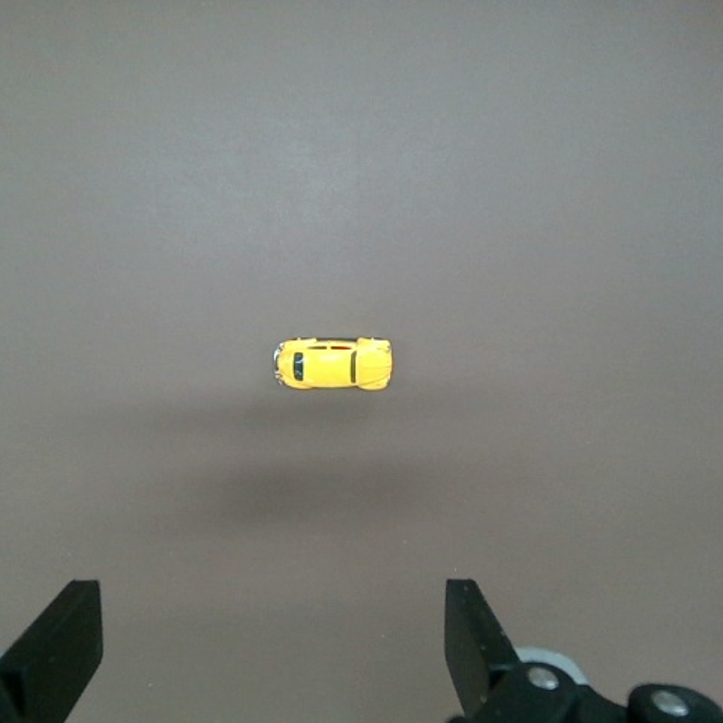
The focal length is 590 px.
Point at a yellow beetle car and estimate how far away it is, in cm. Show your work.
Pixel: (323, 362)
Edges: (274, 363), (392, 363)
Size in pixels = 392 − 274 = 118 px
Physical size ≈ 10.8 cm
Depth = focal length × physical size ÷ size in pixels = 590 × 10.8 ÷ 118 = 54.0 cm
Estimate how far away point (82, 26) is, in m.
0.51
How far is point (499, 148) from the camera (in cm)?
52.9
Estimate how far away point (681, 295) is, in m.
0.55
